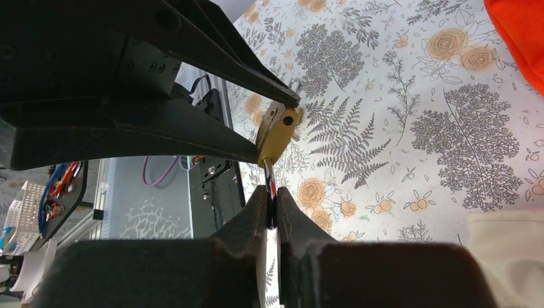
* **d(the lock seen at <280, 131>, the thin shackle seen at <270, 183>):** 2.9 cm
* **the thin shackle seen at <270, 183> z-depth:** 13.7 cm
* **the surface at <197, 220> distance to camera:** 49.5 cm
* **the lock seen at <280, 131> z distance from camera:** 14.9 cm
